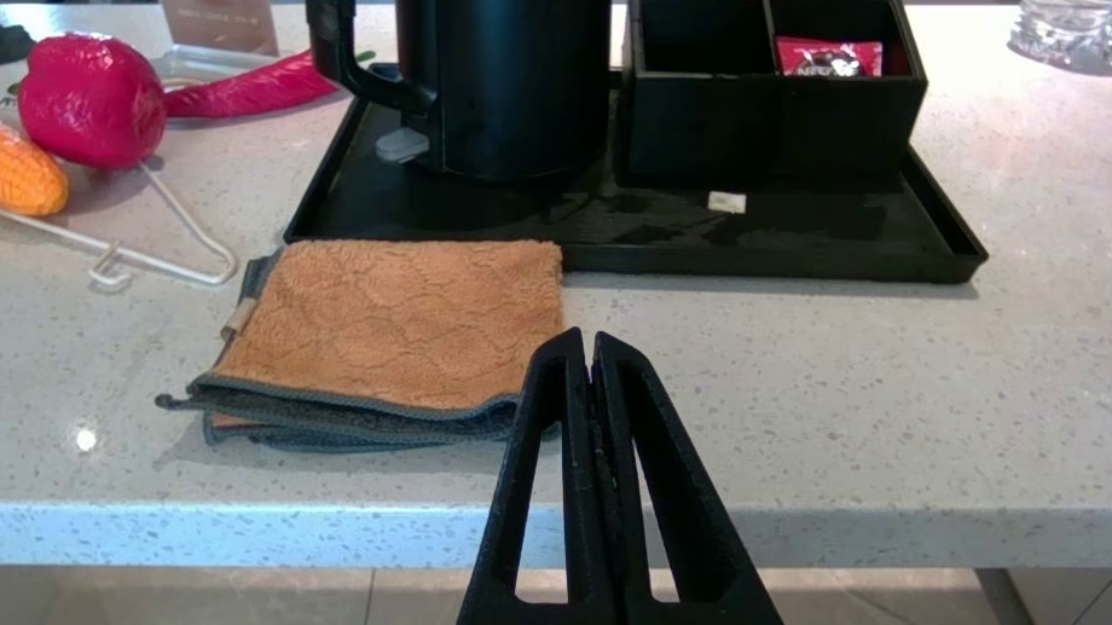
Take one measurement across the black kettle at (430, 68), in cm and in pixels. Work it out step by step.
Real size ≈ 16.7 cm
Edges: (318, 68), (607, 68)
Size in pixels = 607 - 318 = 289 px
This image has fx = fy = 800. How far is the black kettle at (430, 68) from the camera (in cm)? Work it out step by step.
Depth = focal length * real size / size in pixels = 800 * 16.7 / 289 = 46.2 cm
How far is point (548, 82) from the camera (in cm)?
44.3
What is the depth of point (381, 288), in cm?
36.2
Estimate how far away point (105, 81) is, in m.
0.43
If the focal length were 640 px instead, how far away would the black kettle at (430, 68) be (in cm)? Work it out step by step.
Depth = focal length * real size / size in pixels = 640 * 16.7 / 289 = 37.0 cm
